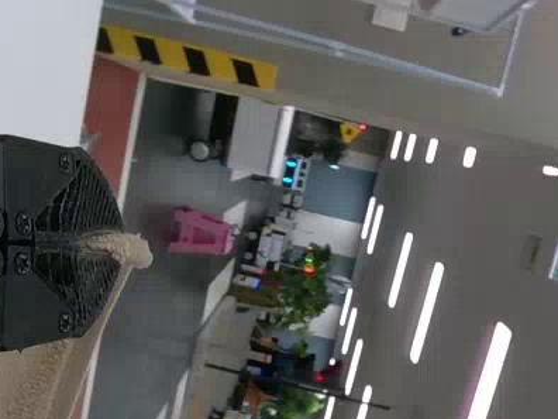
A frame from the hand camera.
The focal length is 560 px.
depth to the spot at 168,404 ... 5.87 m.
the spot at 141,85 distance from lens ... 3.04 m.
the spot at 468,210 camera depth ... 5.95 m.
the spot at 395,184 depth from viewpoint ... 10.14 m.
3D dist the spot at 237,119 to the spot at 395,184 ... 6.40 m.
the spot at 237,119 vs the spot at 337,26 closest ... The spot at 337,26.
